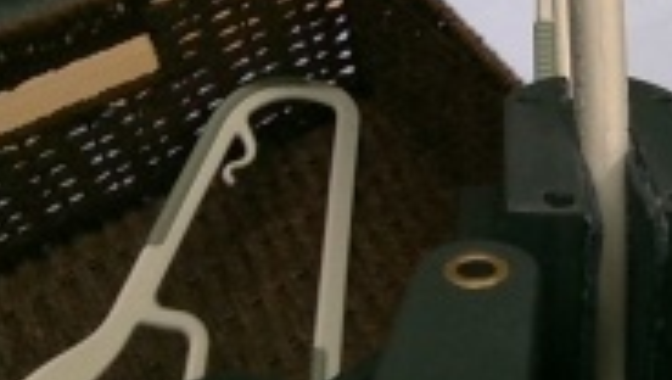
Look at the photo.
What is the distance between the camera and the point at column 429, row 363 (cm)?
About 6.2 cm
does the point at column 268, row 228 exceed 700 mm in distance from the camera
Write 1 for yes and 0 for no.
0
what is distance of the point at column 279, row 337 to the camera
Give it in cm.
About 35.3 cm
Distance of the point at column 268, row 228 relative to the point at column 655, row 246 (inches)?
About 12.3 in
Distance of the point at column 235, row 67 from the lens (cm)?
About 37.3 cm
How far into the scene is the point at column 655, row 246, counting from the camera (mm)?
About 75 mm
